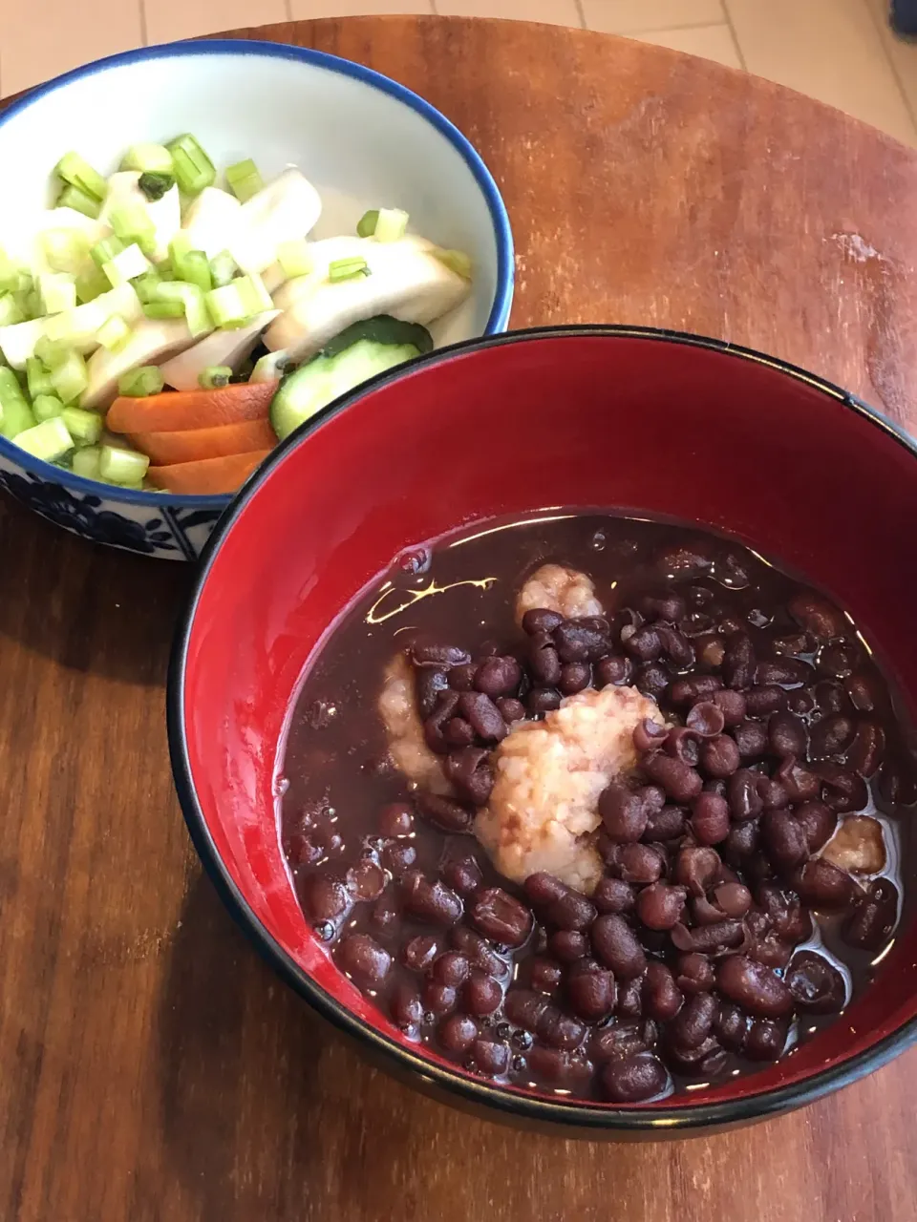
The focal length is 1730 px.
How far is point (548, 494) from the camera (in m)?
0.29
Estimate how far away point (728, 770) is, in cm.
26.6
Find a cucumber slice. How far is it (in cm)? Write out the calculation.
Position in the image: (345, 368)
Edge pixels: (270, 414), (417, 323)
Span in the image = sqrt((417 - 270)**2 + (414 - 323)**2) = 173 px
Actual span ~ 3.1 cm
Depth = focal length * actual span / span in the image = 1730 * 3.1 / 173 = 31.0 cm
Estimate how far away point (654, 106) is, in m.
0.35
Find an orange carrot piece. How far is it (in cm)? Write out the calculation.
Position in the image: (191, 409)
Edge pixels: (105, 419), (273, 396)
Span in the image = sqrt((273 - 105)**2 + (419 - 396)**2) = 170 px
Actual span ~ 3.0 cm
Depth = focal length * actual span / span in the image = 1730 * 3.0 / 170 = 30.5 cm
